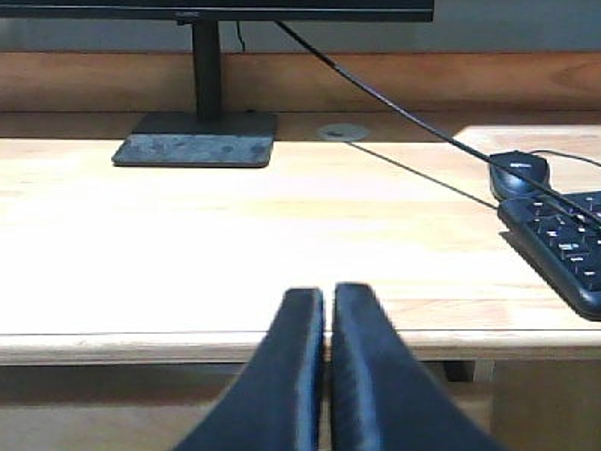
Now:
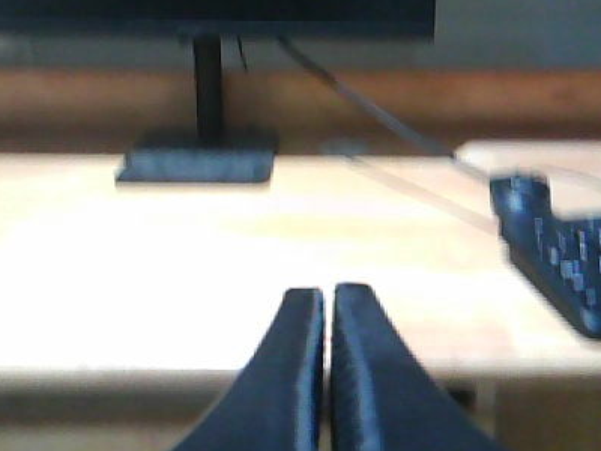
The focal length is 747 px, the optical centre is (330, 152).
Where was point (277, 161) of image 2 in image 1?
[276, 144]
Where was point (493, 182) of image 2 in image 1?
[492, 166]
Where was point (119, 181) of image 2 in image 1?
[117, 164]
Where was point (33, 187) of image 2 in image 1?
[33, 169]
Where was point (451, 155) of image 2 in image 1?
[451, 139]
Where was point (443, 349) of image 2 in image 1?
[443, 326]
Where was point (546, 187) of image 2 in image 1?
[545, 170]
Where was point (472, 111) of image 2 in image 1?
[471, 95]
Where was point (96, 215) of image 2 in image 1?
[96, 196]
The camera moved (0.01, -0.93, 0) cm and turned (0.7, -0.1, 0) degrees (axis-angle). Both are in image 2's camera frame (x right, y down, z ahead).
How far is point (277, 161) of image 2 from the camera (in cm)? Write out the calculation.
Same point in image 1: (276, 144)
Lens distortion: small
Corrected for the turn = (276, 144) rotated by (-0.7, 0.1, 0) degrees = (277, 153)
Parallax in y = 153 - 161 = -8 px, too small to triangulate
Depth by eye: about 89.8 cm
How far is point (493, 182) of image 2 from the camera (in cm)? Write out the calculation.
Same point in image 1: (492, 166)
Lens distortion: small
Corrected for the turn = (492, 166) rotated by (-0.7, 0.1, 0) degrees = (493, 175)
Parallax in y = 175 - 182 = -7 px, too small to triangulate
Depth by eye: about 78.3 cm
